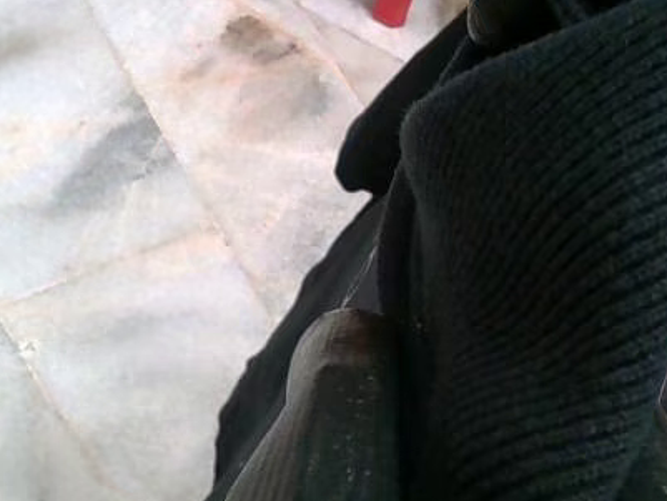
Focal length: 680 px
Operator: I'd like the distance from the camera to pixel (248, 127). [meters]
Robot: The depth is 1.01 m.
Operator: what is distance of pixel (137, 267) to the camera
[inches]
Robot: 33 in from the camera.
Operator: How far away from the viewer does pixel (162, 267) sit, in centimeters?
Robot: 86 cm or so.
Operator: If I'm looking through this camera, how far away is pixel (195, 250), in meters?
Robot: 0.89 m or so.
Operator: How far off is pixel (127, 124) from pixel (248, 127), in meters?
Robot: Somewhere around 0.17 m.
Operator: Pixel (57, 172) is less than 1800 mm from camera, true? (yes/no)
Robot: yes
